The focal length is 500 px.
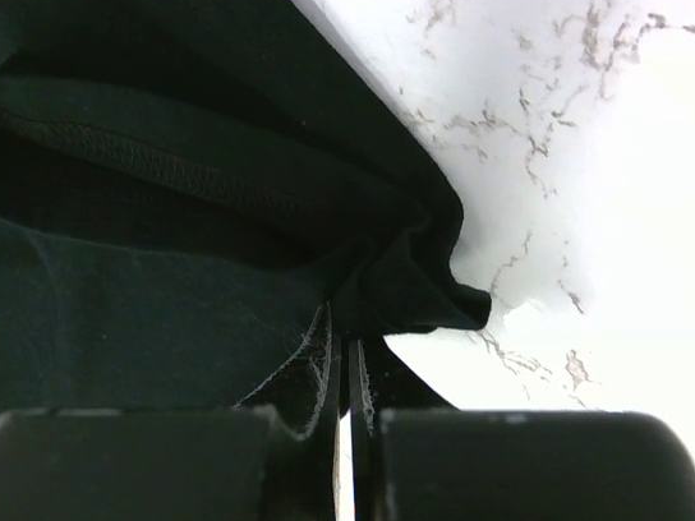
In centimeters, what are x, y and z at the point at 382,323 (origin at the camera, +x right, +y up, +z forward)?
(0.9, -1.7, 13.3)

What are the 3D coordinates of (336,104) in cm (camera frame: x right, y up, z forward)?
(-0.3, 3.8, 12.1)

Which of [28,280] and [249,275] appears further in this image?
[28,280]

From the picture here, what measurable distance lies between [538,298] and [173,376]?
5.23 inches

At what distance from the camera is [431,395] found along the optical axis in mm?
85

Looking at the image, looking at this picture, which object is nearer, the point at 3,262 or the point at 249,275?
the point at 249,275

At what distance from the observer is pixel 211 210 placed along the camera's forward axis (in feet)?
0.469

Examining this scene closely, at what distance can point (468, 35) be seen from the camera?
0.340 ft

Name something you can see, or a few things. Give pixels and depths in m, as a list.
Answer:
- cloth (203, 235): 0.144 m

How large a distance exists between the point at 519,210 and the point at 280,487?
0.095 metres

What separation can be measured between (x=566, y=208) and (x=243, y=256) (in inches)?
3.40

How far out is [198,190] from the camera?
13.9 centimetres

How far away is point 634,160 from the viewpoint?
0.104m

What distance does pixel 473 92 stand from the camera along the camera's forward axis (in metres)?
0.109

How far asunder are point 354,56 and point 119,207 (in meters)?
0.082

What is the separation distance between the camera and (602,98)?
0.330ft

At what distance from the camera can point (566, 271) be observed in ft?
0.399

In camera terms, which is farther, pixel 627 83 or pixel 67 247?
pixel 67 247
